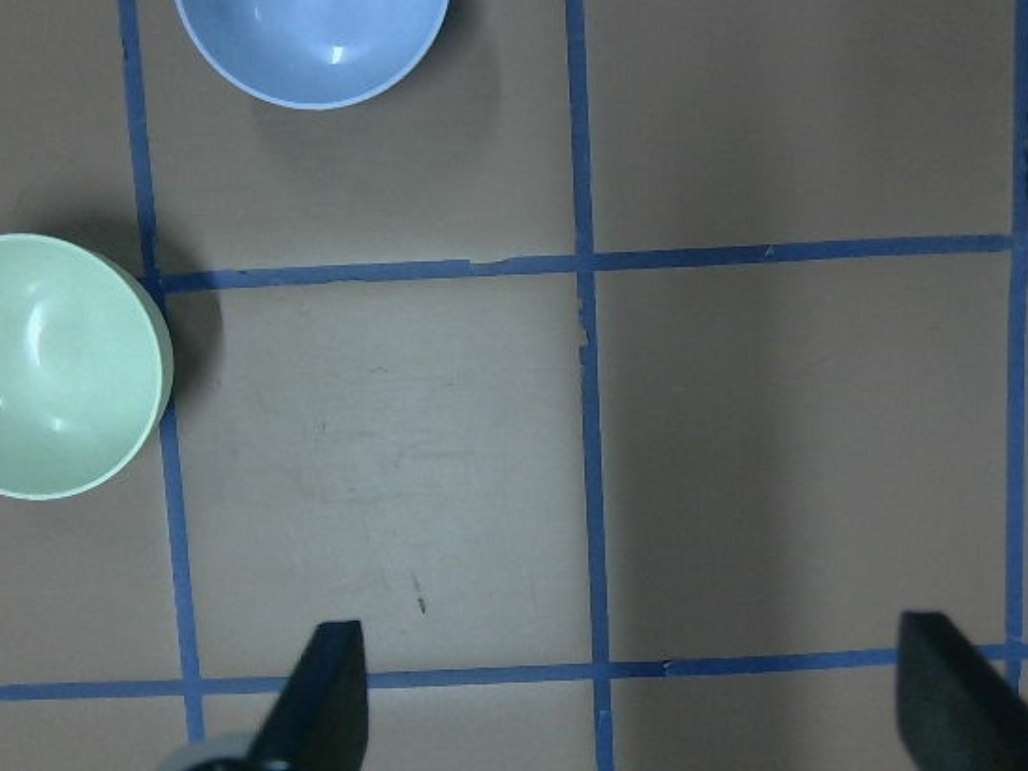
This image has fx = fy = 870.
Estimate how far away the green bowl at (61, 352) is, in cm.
44.9
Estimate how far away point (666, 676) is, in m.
0.511
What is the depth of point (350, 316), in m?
0.490
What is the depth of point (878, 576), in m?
0.503
